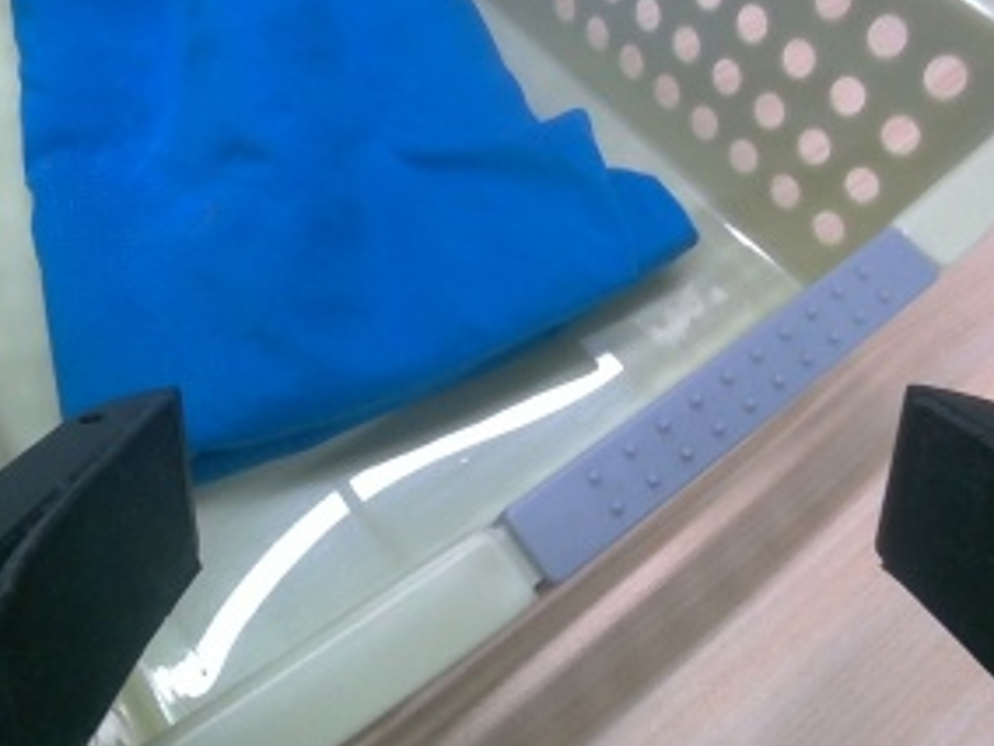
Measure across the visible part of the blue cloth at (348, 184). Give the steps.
Physical span ≈ 14.3 cm
Edges: (35, 220), (595, 156)
Span in the image = √((595 - 35)² + (220 - 156)²) = 564 px
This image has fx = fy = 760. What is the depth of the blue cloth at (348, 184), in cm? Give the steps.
Distance from the camera = focal length × physical span / span in the image = 760 × 14.3 / 564 = 19.3 cm
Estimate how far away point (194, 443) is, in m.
0.155
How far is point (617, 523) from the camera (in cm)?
9.0
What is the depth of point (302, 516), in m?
0.171
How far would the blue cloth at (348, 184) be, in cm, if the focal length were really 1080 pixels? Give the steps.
Distance from the camera = focal length × physical span / span in the image = 1080 × 14.3 / 564 = 27.4 cm
